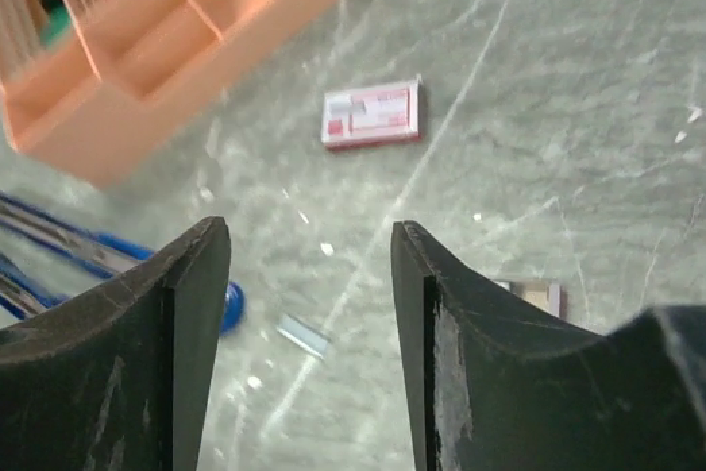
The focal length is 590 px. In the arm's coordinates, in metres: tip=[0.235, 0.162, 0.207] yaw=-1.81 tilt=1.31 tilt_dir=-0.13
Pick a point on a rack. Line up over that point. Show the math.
Rack: pixel (176, 58)
Spot straight below the gripper: (466, 335)
Gap right in the picture ≈ -0.200 m
Gap up in the picture ≈ 0.215 m
Picture right, in the arm's axes = (cos(yaw), sin(yaw)) = (cos(-1.81), sin(-1.81)) = (-0.237, -0.972)
Picture up, in the arm's axes = (-sin(yaw), cos(yaw)) = (0.972, -0.237)
Move = gap right × picture right + gap up × picture up = -0.200 × (-0.237, -0.972) + 0.215 × (0.972, -0.237) = (0.256, 0.143) m
Target = tip + move = (0.235, 0.162) + (0.256, 0.143) = (0.491, 0.305) m
Length of the move = √(0.256² + 0.143²) = 0.293 m
Lined up before moving (within 0.02 m)? 0.293 ≥ 0.02, so no
